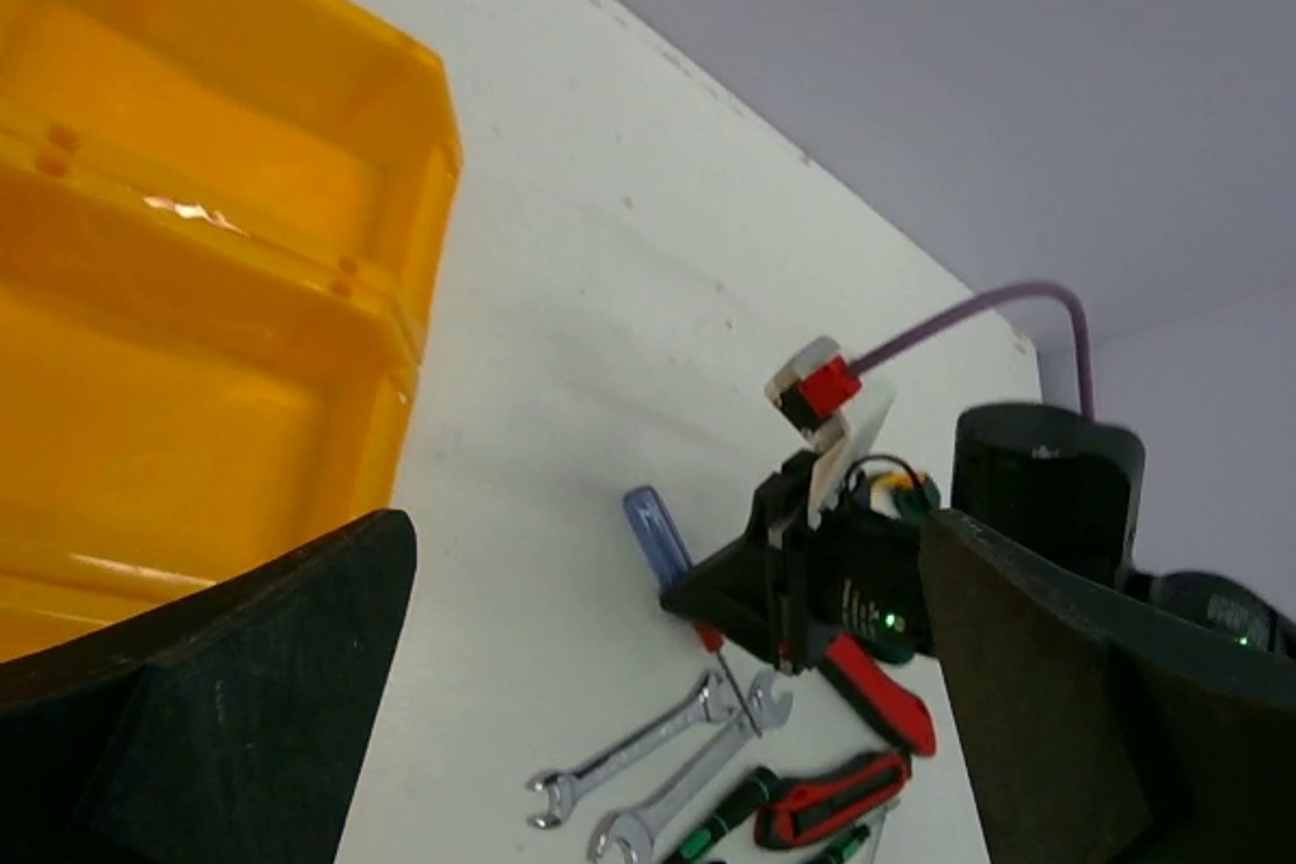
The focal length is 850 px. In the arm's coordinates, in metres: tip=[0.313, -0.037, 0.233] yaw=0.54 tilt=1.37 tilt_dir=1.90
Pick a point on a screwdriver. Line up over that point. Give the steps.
Screwdriver: at (655, 530)
Spot straight below the gripper: (211, 658)
Offset right in the picture: about 0.205 m
Offset up in the picture: about 0.088 m
Picture right, in the arm's axes = (cos(yaw), sin(yaw)) = (cos(0.54), sin(0.54)) = (0.858, 0.514)
Picture up, in the arm's axes = (-sin(yaw), cos(yaw)) = (-0.514, 0.858)
Move = offset right * picture right + offset up * picture up = 0.205 * (0.858, 0.514) + 0.088 * (-0.514, 0.858) = (0.131, 0.181) m
New position = tip + move = (0.313, -0.037) + (0.131, 0.181) = (0.444, 0.144) m
Distance to move = sqrt(0.131^2 + 0.181^2) = 0.223 m
Lined up before moving (within 0.02 m)? 0.223 >= 0.02, so no
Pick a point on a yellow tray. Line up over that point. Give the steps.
Yellow tray: at (232, 150)
Spot straight below the gripper: (211, 658)
Offset right in the picture: about -0.037 m, after correcting for the viewing angle (in raw pixels, the point is right of the landing spot)
Offset up in the picture: about 0.207 m
Picture right, in the arm's axes = (cos(yaw), sin(yaw)) = (cos(0.54), sin(0.54)) = (0.858, 0.514)
Picture up, in the arm's axes = (-sin(yaw), cos(yaw)) = (-0.514, 0.858)
Move = offset right * picture right + offset up * picture up = -0.037 * (0.858, 0.514) + 0.207 * (-0.514, 0.858) = (-0.138, 0.159) m
New position = tip + move = (0.313, -0.037) + (-0.138, 0.159) = (0.175, 0.122) m
Distance to move = sqrt((-0.138)^2 + 0.159^2) = 0.211 m
Lined up before moving (within 0.02 m)? 0.211 >= 0.02, so no
